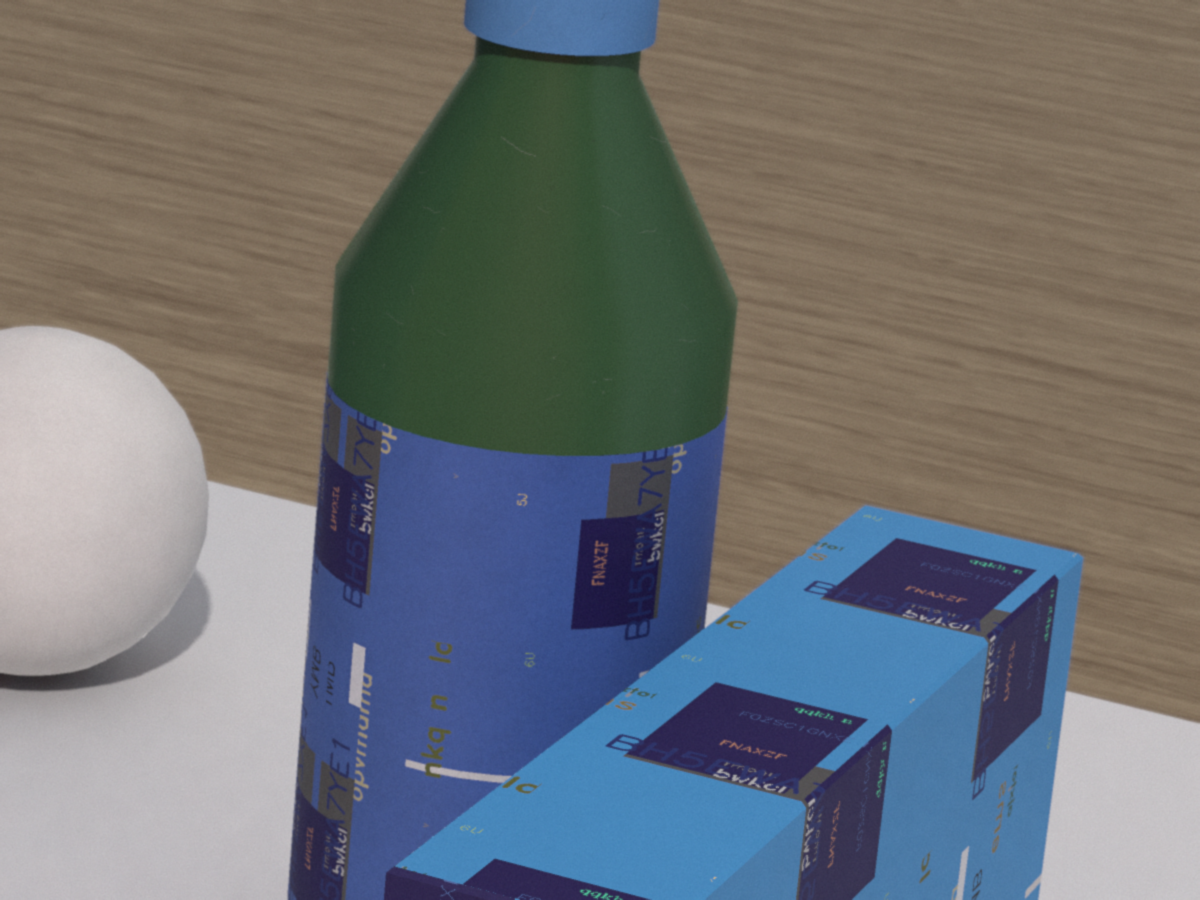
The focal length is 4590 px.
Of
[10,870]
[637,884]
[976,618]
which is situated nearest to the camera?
[637,884]

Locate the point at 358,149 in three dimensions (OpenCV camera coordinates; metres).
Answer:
(-0.227, -0.283, 4.321)

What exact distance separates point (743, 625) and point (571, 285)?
5.9 centimetres

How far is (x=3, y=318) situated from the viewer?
372.5 centimetres

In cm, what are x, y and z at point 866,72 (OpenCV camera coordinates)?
(27.8, -39.4, 479.5)

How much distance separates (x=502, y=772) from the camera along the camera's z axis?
72.0 cm

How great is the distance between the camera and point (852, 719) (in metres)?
0.653

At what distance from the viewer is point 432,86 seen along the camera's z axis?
15.005 ft

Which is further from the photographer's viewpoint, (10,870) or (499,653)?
(10,870)

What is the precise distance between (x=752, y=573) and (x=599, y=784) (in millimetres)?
2693

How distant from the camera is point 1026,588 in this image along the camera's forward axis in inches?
28.02

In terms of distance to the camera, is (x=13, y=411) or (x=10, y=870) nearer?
(x=10, y=870)

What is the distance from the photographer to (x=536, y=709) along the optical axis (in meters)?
0.717

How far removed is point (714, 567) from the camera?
3317 millimetres

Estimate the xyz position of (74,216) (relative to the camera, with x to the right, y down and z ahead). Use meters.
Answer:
(-0.460, -0.205, 4.023)

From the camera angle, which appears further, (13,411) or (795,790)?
(13,411)

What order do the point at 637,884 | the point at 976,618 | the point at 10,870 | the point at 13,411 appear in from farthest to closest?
the point at 13,411 → the point at 10,870 → the point at 976,618 → the point at 637,884

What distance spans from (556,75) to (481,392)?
50 mm

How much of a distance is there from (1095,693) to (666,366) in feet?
8.099

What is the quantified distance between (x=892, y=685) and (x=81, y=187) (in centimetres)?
349.3

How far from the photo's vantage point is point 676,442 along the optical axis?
71.4cm

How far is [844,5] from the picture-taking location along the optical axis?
16.679ft

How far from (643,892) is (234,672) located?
31.4 centimetres
